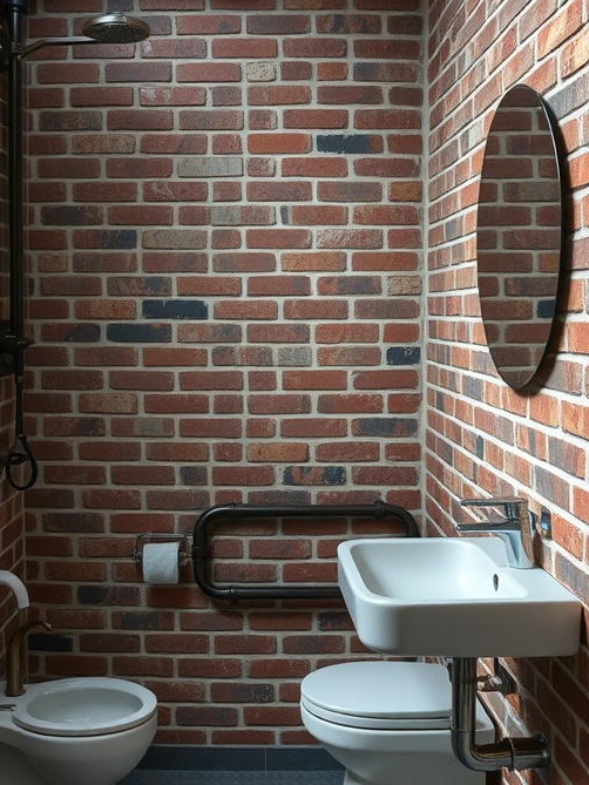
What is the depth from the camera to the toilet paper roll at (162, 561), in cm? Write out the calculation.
Edges: (160, 542), (160, 586)
Real size across the line of sight ~ 13.2 cm
Size in the image = 586 - 542 = 44 px
Focal length ~ 900 px
Depth = focal length * real size / size in the image = 900 * 13.2 / 44 = 270.0 cm
